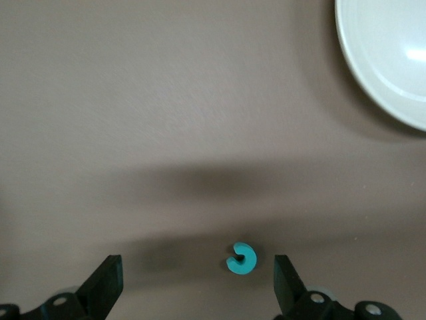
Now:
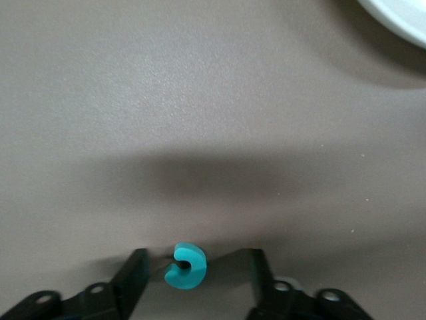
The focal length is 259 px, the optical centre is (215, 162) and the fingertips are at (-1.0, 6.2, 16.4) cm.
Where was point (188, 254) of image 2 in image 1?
[244, 250]
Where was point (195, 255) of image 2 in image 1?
[248, 251]
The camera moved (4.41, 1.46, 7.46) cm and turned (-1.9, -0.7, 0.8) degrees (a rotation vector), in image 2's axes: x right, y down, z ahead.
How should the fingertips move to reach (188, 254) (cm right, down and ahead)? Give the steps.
In image 1: (244, 250)
Lens distortion: small
Without the rotation = (244, 250) rotated by (1.9, 0.7, -0.8) degrees = (248, 240)
Disparity in x = 248 − 188 = 60 px
Pixels from centre = 248 − 215 = 33 px
Depth = (focal length × move right − pixels from centre × move ahead) / disparity = (259 × 4.41 − 33 × 7.46) / 60 = (1142.19 − 246.18) / 60 = 896.01 / 60 = 14.9 cm
Right of the camera = (x − centre x) × depth / focal length = (188 − 215) × 14.9 / 259 = -1.6 cm
Down from the camera = (y − centre y) × depth / focal length = (254 − 162) × 14.9 / 259 = 5.3 cm
From the fingertips = (right, down, depth) − fingertips = (-1.6, 5.3, 14.9) − (-1.0, 6.2, 16.4) = (-0.6, -0.9, -1.5) cm
Would the fingertips close on that exact spot? maybe
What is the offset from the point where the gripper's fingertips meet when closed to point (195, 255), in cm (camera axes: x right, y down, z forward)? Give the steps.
In image 1: (248, 251)
Lens distortion: small
Without the rotation = (248, 251) rotated by (1.9, 0.7, -0.8) degrees = (252, 241)
Disparity in x = 252 − 195 = 57 px
Pixels from centre = 252 − 215 = 37 px
Depth = (focal length × move right − pixels from centre × move ahead) / disparity = (259 × 4.41 − 37 × 7.46) / 57 = (1142.19 − 276.02) / 57 = 866.17 / 57 = 15.2 cm
Right of the camera = (x − centre x) × depth / focal length = (195 − 215) × 15.2 / 259 = -1.2 cm
Down from the camera = (y − centre y) × depth / focal length = (255 − 162) × 15.2 / 259 = 5.5 cm
From the fingertips = (right, down, depth) − fingertips = (-1.2, 5.5, 15.2) − (-1.0, 6.2, 16.4) = (-0.2, -0.7, -1.2) cm
Would the fingertips close on that exact spot? yes
